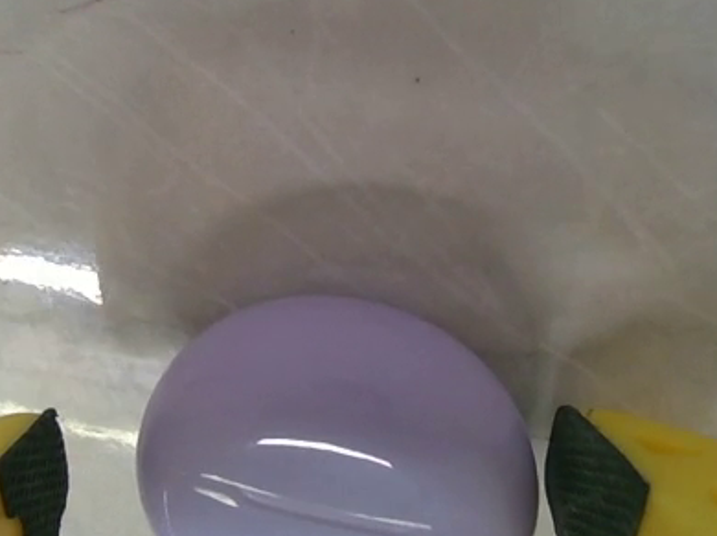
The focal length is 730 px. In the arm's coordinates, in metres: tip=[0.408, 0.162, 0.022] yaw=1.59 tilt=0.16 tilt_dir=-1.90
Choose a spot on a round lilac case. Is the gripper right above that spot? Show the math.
Round lilac case: pixel (335, 459)
Spot straight below the gripper: (304, 448)
Offset right in the picture ≈ 0.005 m
Offset up in the picture ≈ 0.010 m
Picture right, in the arm's axes = (cos(yaw), sin(yaw)) = (cos(1.59), sin(1.59)) = (-0.019, 1.000)
Picture up, in the arm's axes = (-sin(yaw), cos(yaw)) = (-1.000, -0.019)
Move = offset right × picture right + offset up × picture up = 0.005 × (-0.019, 1.000) + 0.010 × (-1.000, -0.019) = (-0.010, 0.005) m
New position = tip + move = (0.408, 0.162) + (-0.010, 0.005) = (0.398, 0.167) m
Distance to move = √((-0.010)² + 0.005²) = 0.011 m
Lined up (within 0.02 m)? 0.011 < 0.02, so yes
